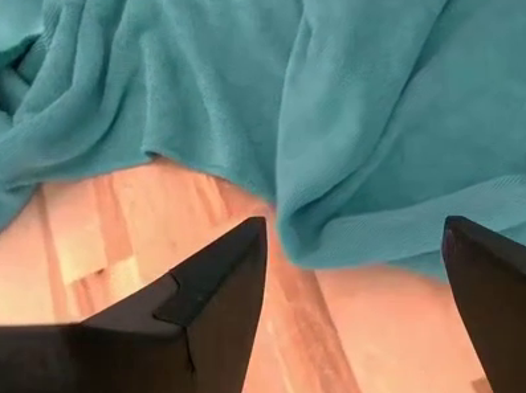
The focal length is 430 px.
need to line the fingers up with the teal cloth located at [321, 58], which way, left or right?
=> Left
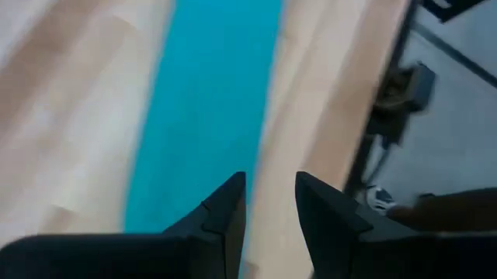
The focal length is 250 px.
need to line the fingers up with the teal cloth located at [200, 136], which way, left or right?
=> Left
